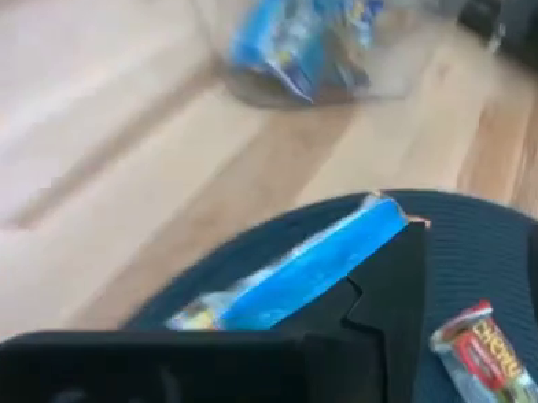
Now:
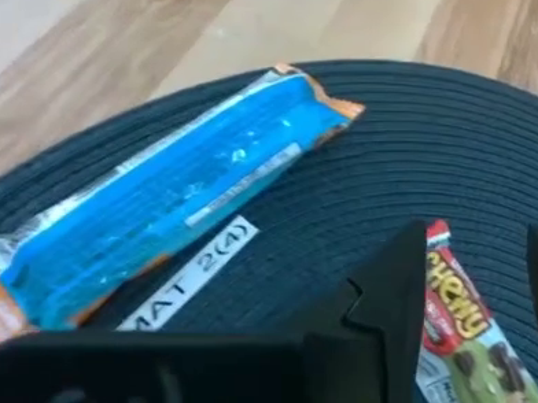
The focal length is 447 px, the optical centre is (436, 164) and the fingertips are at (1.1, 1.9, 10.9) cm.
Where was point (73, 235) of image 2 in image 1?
[268, 293]
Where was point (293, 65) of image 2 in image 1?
[381, 191]
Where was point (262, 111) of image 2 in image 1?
[372, 222]
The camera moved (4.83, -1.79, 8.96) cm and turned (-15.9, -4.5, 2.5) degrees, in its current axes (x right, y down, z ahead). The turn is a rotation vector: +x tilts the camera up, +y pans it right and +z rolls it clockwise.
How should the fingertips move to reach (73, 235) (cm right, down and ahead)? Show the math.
Same point in image 1: (268, 293)
Lens distortion: small
Corrected for the turn = (268, 293) rotated by (15.9, 4.5, -2.5) degrees = (316, 170)
Disparity in x = 316 - 73 = 243 px
Pixels from centre = 316 - 436 = -120 px
Depth = (focal length × move right - pixels from centre × move ahead) / disparity = (447 × 4.83 - (-120) × 8.96) / 243 = (2159.01 - (-1075.2)) / 243 = 3234.21 / 243 = 13.3 cm
Right of the camera ≈ -11.0 cm
Down from the camera ≈ 2.1 cm
Offset = (right, down, depth) - fingertips = (-11.0, 2.1, 13.3) - (1.1, 1.9, 10.9) = (-12.1, 0.2, 2.4) cm
Between the fingers? no
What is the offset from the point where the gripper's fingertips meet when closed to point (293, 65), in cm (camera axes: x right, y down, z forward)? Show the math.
Same point in image 1: (381, 191)
Lens distortion: small
Corrected for the turn = (381, 191) rotated by (15.9, 4.5, -2.5) degrees = (414, 67)
Disparity in x = 414 - 293 = 121 px
Pixels from centre = 414 - 436 = -22 px
Depth = (focal length × move right - pixels from centre × move ahead) / disparity = (447 × 4.83 - (-22) × 8.96) / 121 = (2159.01 - (-197.12)) / 121 = 2356.13 / 121 = 19.5 cm
Right of the camera = (x - centre x) × depth / focal length = (293 - 436) × 19.5 / 447 = -6.2 cm
Down from the camera = (y - centre y) × depth / focal length = (65 - 164) × 19.5 / 447 = -4.3 cm
Offset = (right, down, depth) - fingertips = (-6.2, -4.3, 19.5) - (1.1, 1.9, 10.9) = (-7.3, -6.2, 8.6) cm
Between the fingers? no
